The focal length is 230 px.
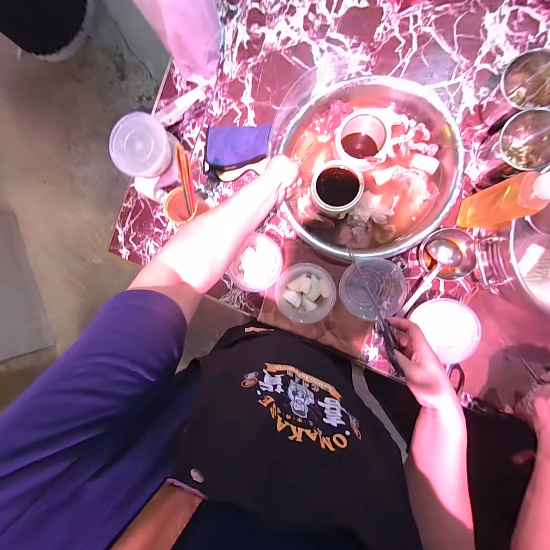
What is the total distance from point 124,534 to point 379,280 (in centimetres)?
57.4

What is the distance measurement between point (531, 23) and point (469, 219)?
0.480 meters

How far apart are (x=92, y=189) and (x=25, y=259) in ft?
2.306

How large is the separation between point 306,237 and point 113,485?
0.539 m

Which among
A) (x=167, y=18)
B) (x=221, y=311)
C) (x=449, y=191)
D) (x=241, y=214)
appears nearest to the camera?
(x=241, y=214)

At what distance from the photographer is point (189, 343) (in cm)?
142.0

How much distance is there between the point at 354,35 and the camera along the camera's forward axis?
580 mm

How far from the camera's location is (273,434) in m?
0.250

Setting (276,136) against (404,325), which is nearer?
(404,325)

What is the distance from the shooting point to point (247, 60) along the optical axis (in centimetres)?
62.3

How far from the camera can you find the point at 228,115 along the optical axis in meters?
0.631

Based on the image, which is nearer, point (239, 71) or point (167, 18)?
point (167, 18)

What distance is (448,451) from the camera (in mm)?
333

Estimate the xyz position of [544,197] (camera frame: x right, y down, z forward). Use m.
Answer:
(0.429, -0.124, 0.373)

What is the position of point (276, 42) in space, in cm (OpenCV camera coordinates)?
(0.5, -60.7, 61.0)

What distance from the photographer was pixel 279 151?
0.609m

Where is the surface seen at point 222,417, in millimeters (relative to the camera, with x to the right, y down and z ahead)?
(-53, 143, 236)

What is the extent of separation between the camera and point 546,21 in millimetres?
535

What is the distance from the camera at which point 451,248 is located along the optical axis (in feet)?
1.672

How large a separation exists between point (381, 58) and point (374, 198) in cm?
33.6

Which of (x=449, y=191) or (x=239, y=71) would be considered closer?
(x=449, y=191)

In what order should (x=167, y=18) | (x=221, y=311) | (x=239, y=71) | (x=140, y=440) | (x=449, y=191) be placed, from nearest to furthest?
(x=140, y=440) → (x=167, y=18) → (x=449, y=191) → (x=239, y=71) → (x=221, y=311)

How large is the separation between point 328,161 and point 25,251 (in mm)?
2171
